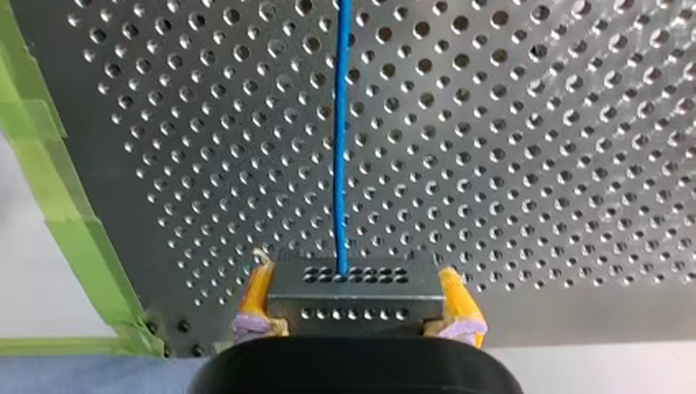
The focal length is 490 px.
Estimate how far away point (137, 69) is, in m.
0.29
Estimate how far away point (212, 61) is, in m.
0.28
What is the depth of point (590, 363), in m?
0.41
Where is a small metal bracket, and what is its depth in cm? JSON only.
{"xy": [375, 302], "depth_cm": 11.3}
